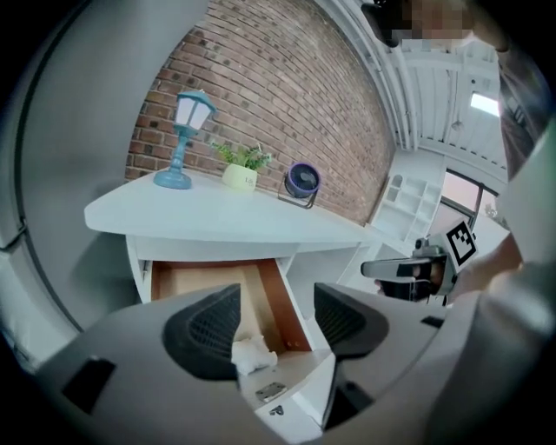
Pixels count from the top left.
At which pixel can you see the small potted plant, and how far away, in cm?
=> (241, 170), 40.5 cm
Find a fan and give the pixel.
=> (301, 182)
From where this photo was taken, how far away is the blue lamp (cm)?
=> about 19.0 cm
